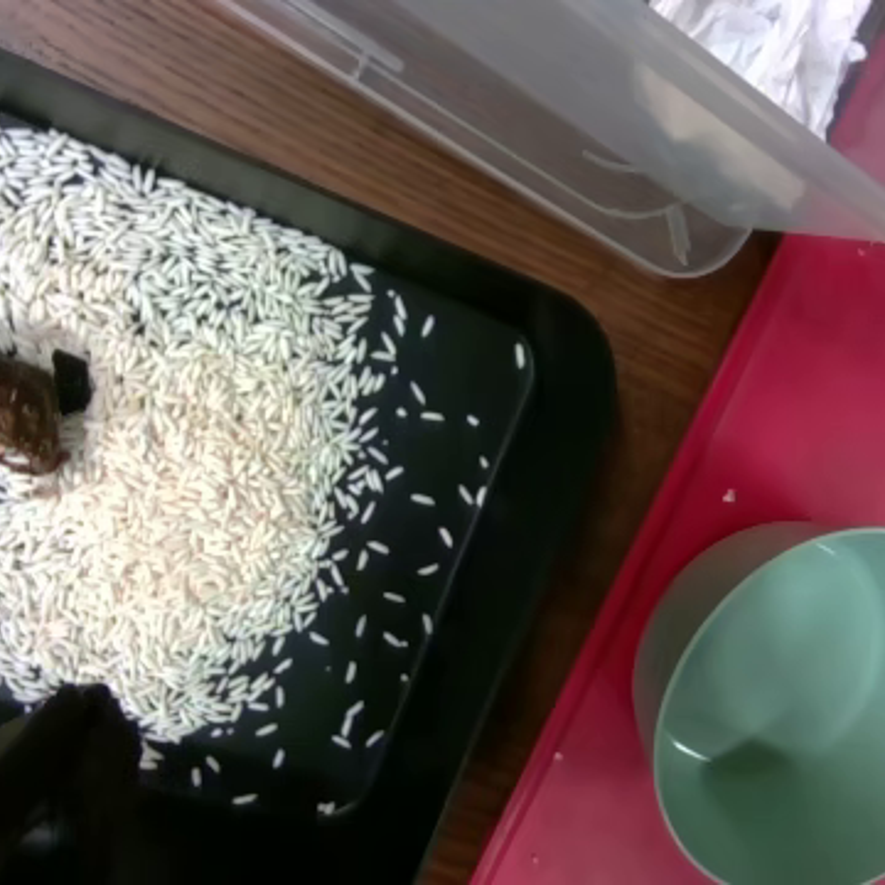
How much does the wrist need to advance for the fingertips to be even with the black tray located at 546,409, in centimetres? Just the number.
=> 14.2
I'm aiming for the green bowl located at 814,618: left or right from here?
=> right
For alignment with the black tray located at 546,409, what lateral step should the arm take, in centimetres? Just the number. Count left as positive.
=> -0.9
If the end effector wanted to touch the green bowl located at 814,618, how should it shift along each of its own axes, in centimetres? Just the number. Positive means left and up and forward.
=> (-10.3, -10.3, 15.0)
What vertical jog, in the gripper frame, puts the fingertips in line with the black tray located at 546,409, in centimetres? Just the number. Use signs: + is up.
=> -2.0
